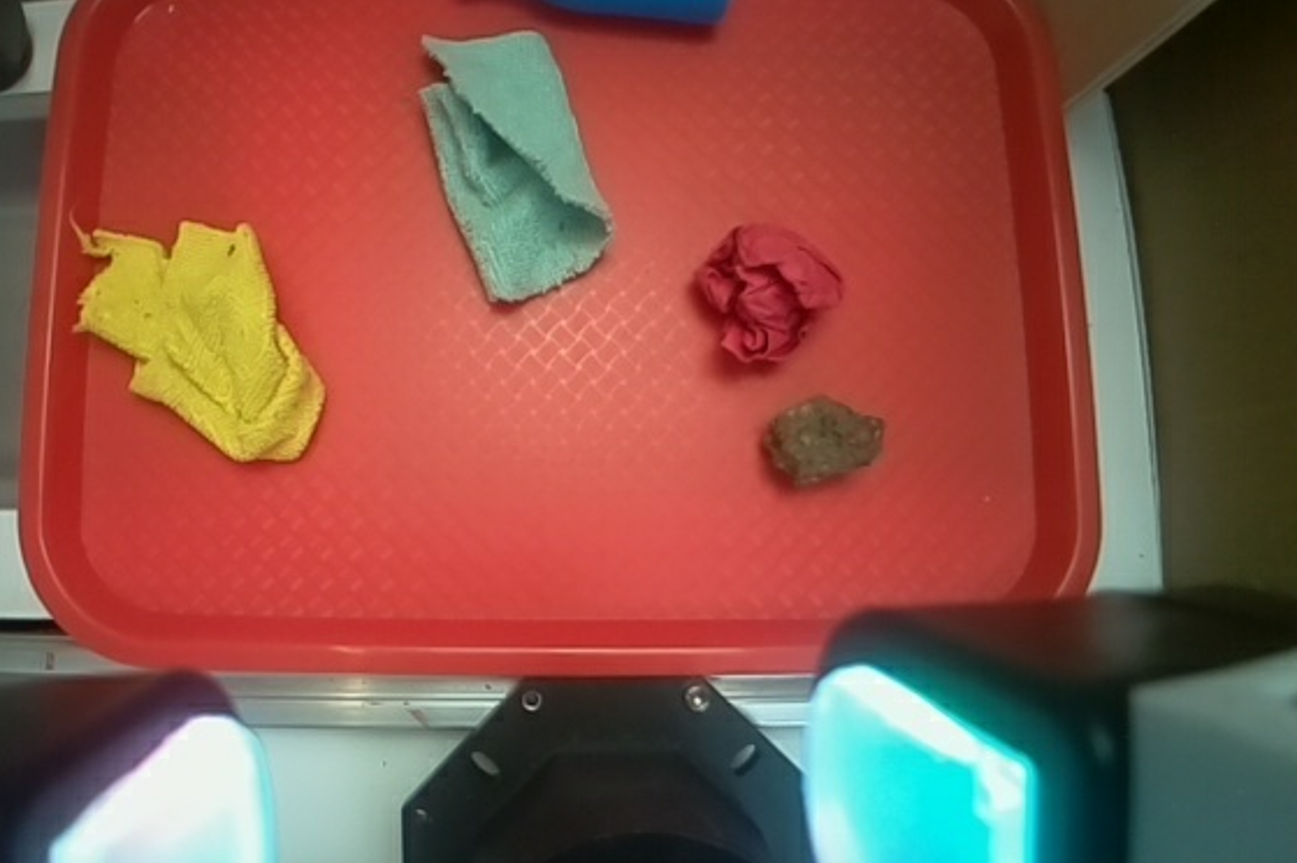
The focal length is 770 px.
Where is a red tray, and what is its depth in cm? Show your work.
Location: (117, 583)
Edges: (33, 294), (1080, 294)
Apparent size = 1080 - 33 = 1047 px
True size: about 40.9 cm
Depth = focal length * true size / apparent size = 770 * 40.9 / 1047 = 30.1 cm
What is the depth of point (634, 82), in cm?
30.8
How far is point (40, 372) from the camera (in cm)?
28.3
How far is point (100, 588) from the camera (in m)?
0.28
